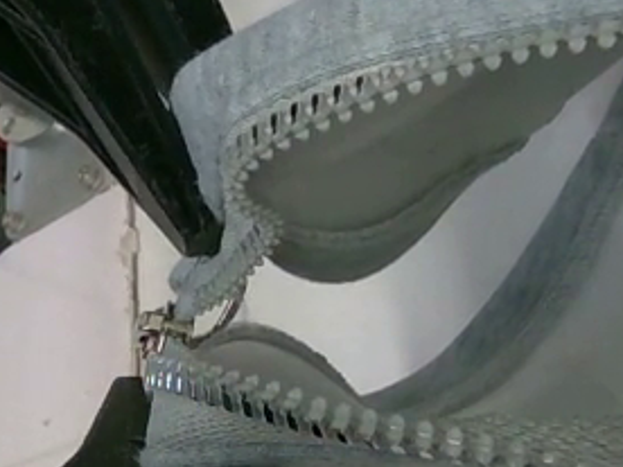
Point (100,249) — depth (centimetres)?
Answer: 42.8
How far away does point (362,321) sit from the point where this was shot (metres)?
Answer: 0.332
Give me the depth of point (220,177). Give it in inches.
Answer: 5.0
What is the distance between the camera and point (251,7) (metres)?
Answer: 0.428
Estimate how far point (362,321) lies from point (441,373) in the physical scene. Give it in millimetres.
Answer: 40
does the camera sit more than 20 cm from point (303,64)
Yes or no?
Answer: no
